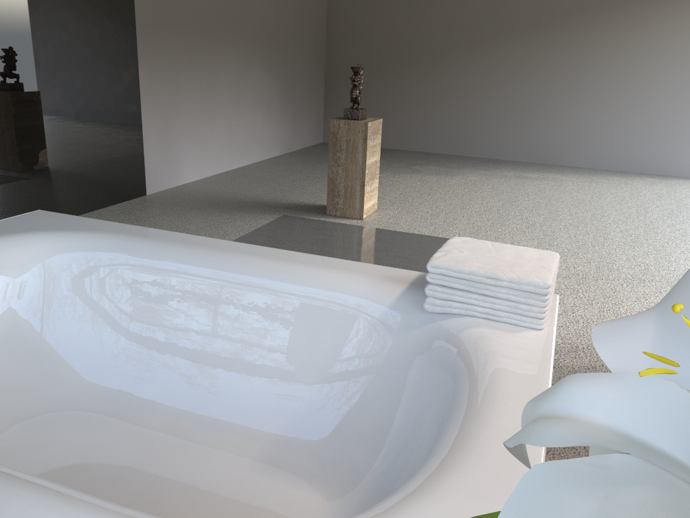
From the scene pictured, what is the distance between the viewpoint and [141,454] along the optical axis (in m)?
1.71

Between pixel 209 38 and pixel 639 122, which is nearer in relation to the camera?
pixel 209 38

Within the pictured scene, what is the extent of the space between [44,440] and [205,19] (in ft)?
14.0

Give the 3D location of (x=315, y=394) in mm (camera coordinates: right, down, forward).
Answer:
(-88, 415, 1758)

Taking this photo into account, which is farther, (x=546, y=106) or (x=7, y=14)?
(x=546, y=106)

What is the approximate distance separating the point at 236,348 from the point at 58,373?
2.02 feet

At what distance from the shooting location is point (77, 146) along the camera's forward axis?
13.2 feet

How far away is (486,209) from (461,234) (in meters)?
0.82

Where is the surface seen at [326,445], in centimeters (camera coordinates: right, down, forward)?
(-5, 54, 168)

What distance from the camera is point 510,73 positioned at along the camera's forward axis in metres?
6.97

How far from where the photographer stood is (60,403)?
1908 millimetres

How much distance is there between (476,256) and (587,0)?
19.8 ft

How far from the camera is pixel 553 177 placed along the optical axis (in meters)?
6.31

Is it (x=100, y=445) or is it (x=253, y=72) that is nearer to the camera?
(x=100, y=445)

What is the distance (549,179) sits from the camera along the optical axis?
20.2 ft

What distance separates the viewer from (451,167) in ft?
21.6

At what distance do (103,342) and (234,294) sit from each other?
505 millimetres

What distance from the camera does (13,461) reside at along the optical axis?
1.65m

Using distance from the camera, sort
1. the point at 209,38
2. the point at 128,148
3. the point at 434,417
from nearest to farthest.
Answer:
the point at 434,417 < the point at 128,148 < the point at 209,38

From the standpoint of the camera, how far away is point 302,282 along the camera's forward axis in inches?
71.5

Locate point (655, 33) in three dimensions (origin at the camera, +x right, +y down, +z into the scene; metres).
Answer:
(3.31, -2.34, 6.36)

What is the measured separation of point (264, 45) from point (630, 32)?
3.92m

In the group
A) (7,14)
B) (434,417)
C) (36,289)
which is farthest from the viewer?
(7,14)
